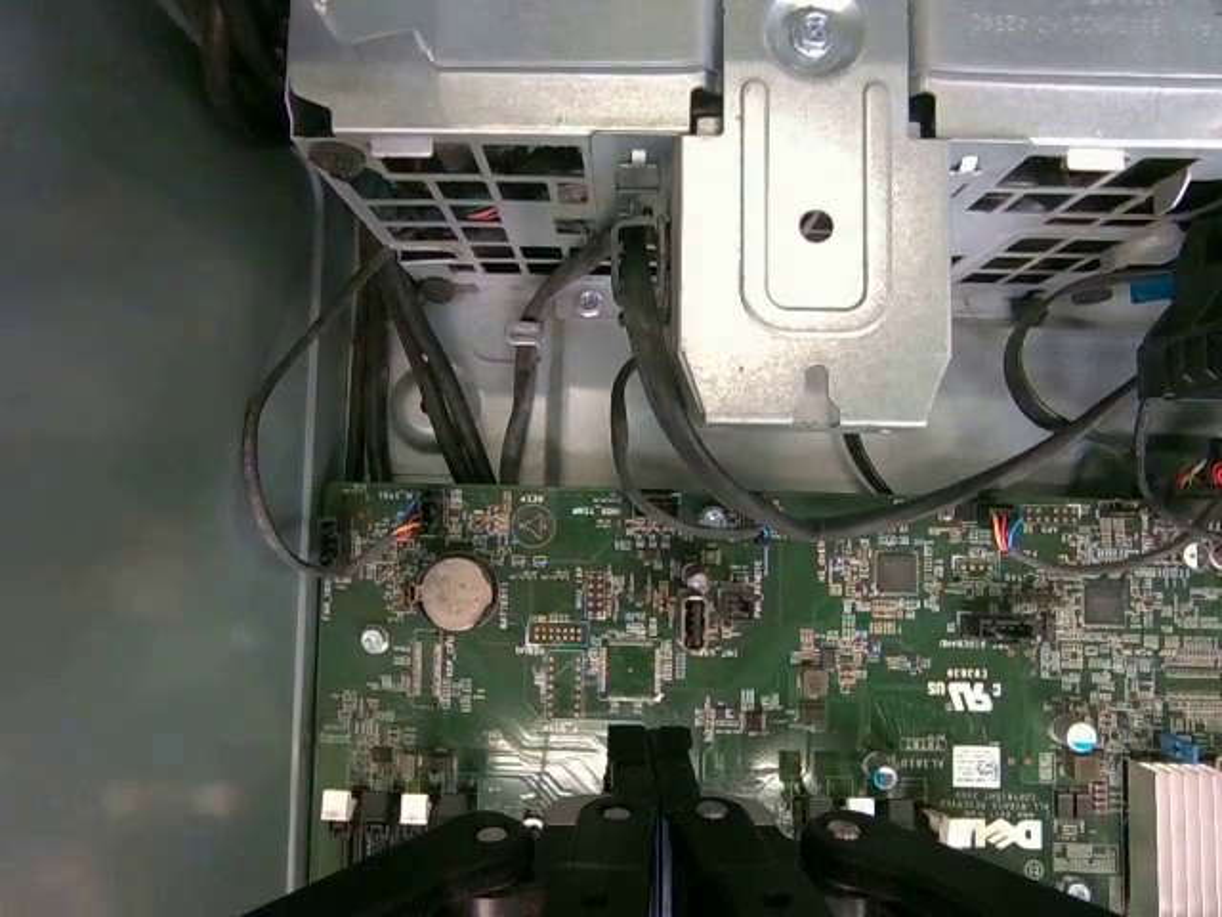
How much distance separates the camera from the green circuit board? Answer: Close to 212 mm.
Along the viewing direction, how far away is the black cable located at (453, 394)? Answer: 225 mm, roughly.
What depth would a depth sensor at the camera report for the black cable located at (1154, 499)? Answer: Around 202 mm.
